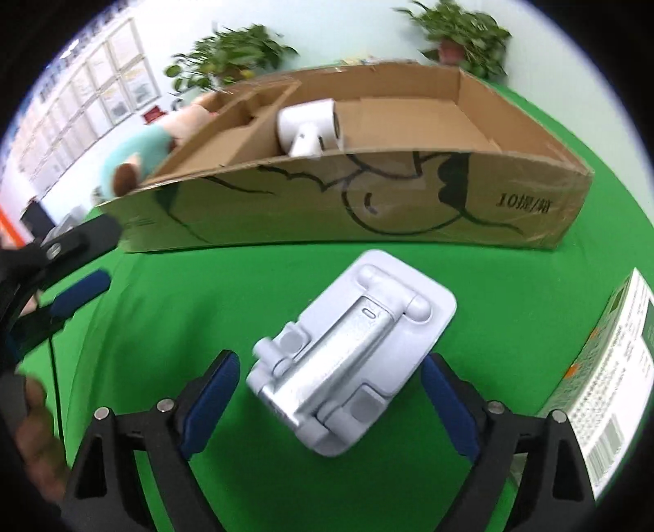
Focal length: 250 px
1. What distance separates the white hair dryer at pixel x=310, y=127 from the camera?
7.3 inches
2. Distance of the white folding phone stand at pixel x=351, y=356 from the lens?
4.0 inches
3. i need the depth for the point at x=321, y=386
3.8 inches
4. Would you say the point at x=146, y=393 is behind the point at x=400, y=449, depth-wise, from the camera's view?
yep
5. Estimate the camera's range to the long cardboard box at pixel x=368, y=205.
5.2 inches
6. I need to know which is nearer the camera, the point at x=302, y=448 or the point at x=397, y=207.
the point at x=302, y=448
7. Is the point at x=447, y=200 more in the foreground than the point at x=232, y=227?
yep
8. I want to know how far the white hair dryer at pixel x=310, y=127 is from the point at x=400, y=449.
9.2 inches
